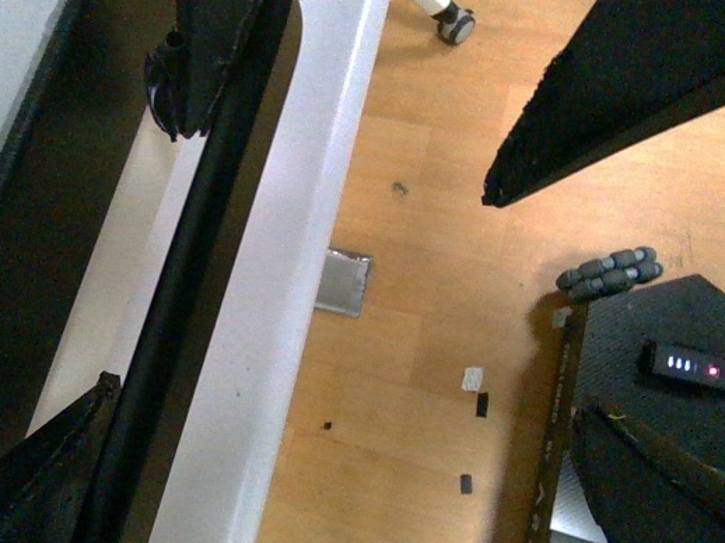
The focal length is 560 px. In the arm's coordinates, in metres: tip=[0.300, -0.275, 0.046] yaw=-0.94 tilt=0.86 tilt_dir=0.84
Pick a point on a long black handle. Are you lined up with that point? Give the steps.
Long black handle: at (167, 311)
Where the gripper would land if lowered straight down: (403, 442)
Offset right in the image ≈ -0.025 m
Offset up in the image ≈ 0.010 m
Image right, in the arm's axes = (cos(yaw), sin(yaw)) = (cos(-0.94), sin(-0.94)) = (0.590, -0.808)
Image up, in the arm's axes = (-sin(yaw), cos(yaw)) = (0.808, 0.590)
Move = offset right * image right + offset up * image up = -0.025 * (0.590, -0.808) + 0.010 * (0.808, 0.590) = (-0.007, 0.026) m
Target = tip + move = (0.300, -0.275) + (-0.007, 0.026) = (0.293, -0.249) m
Distance to move = sqrt((-0.007)^2 + 0.026^2) = 0.027 m
Lined up (within 0.02 m)? 0.027 >= 0.02, so no
